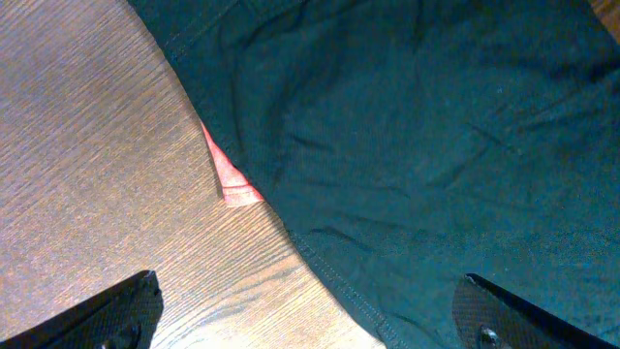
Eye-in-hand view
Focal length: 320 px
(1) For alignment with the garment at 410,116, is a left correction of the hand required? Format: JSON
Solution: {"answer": false}
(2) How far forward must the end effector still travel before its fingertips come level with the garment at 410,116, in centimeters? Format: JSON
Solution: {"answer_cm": 15.8}
